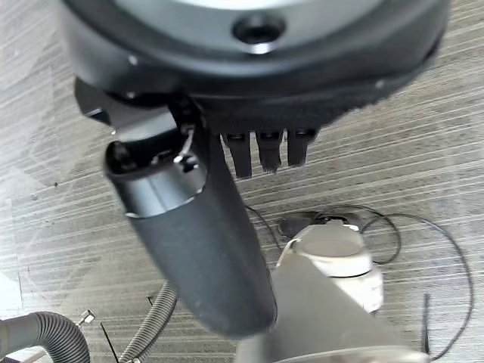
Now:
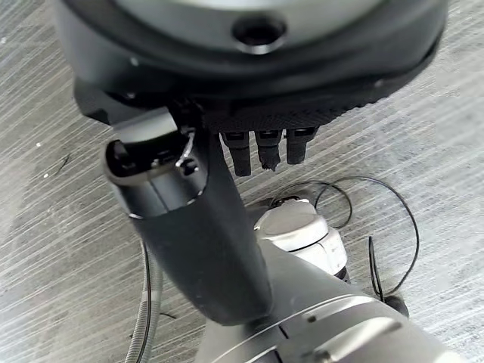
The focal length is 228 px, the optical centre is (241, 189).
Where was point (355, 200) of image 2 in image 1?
[406, 239]
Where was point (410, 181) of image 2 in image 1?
[473, 237]
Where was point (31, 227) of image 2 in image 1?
[88, 175]
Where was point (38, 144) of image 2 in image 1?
hidden
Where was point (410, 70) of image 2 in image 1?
on the gripper
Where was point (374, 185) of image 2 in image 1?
[433, 231]
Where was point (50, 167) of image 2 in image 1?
hidden
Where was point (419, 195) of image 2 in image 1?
[479, 255]
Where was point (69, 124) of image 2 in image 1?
hidden
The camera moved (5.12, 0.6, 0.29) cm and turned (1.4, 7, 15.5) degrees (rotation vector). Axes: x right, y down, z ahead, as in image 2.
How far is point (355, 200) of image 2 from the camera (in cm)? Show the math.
In image 1: (406, 239)
Lens distortion: small
With the camera's turn undone = (406, 239) rotated by (-1.4, -7, -15.5) degrees = (375, 202)
Disparity in x = 375 - 355 = 20 px
Pixels from centre = 375 - 241 = 134 px
Depth = (focal length × move right - pixels from centre × move ahead) / disparity = (228 × 5.12 - 134 × 0.29) / 20 = (1167.36 - 38.86) / 20 = 1128.5 / 20 = 56.4 cm
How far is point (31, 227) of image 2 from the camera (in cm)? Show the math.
In image 1: (88, 175)
Lens distortion: small
With the camera's turn undone = (88, 175) rotated by (-1.4, -7, -15.5) degrees = (47, 229)
Disparity in x = 47 - 31 = 16 px
Pixels from centre = 47 - 241 = -194 px
Depth = (focal length × move right - pixels from centre × move ahead) / disparity = (228 × 5.12 - (-194) × 0.29) / 16 = (1167.36 - (-56.26)) / 16 = 1223.62 / 16 = 76.5 cm
